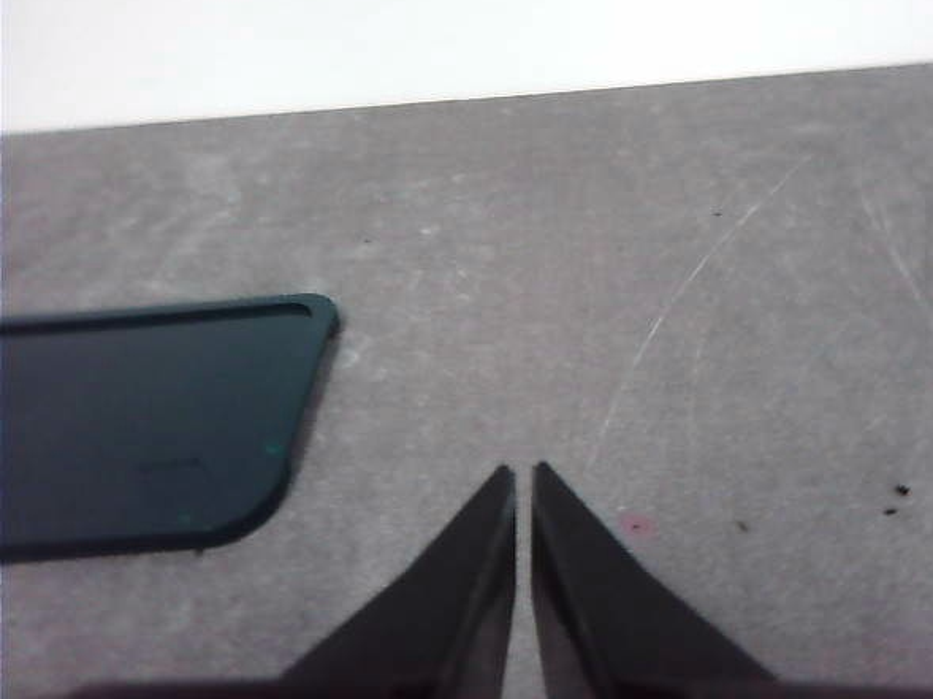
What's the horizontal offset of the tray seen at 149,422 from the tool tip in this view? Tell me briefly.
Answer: 164mm left to line up with the tray seen at 149,422.
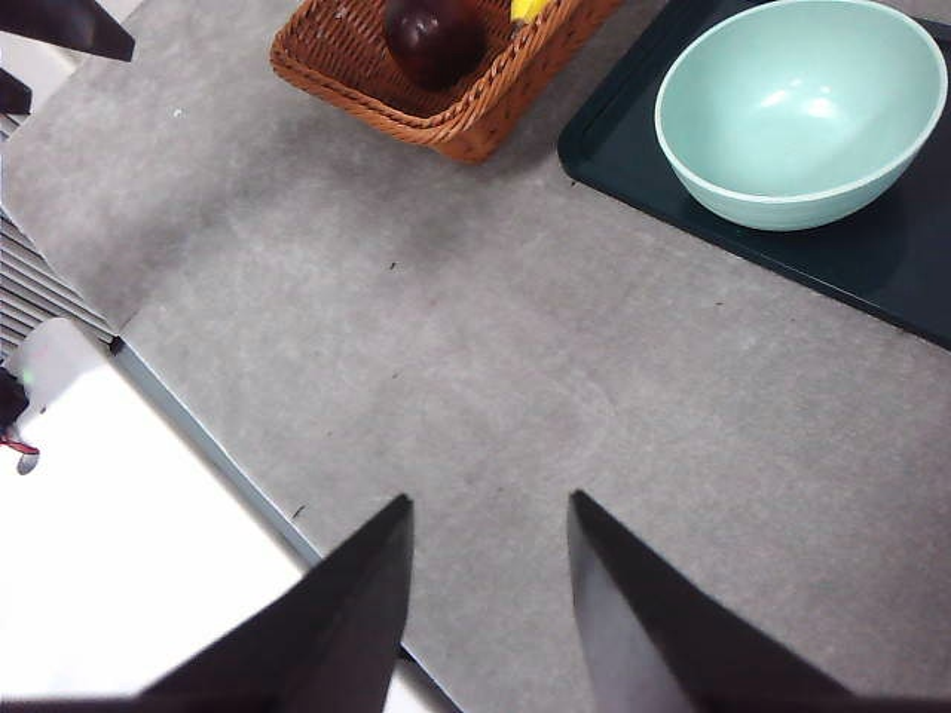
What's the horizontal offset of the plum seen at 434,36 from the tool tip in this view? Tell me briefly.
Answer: 34mm left to line up with the plum seen at 434,36.
